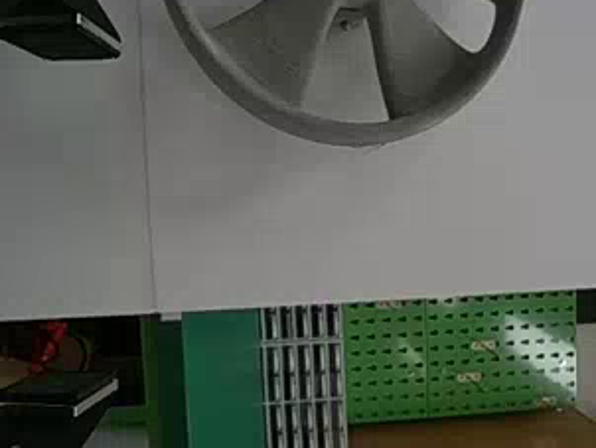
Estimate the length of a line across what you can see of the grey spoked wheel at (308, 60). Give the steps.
Actual size ≈ 23.2 cm
Endpoints: (198, 60), (500, 60)
Size in pixels = 500 − 198 = 302 px
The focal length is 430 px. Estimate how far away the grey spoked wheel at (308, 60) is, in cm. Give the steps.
Depth = focal length × actual size ÷ size in pixels = 430 × 23.2 ÷ 302 = 33.0 cm
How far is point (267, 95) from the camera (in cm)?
29.7
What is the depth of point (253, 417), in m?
0.969
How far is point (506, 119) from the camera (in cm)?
43.0
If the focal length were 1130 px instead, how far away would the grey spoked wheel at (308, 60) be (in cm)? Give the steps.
Depth = focal length × actual size ÷ size in pixels = 1130 × 23.2 ÷ 302 = 86.8 cm
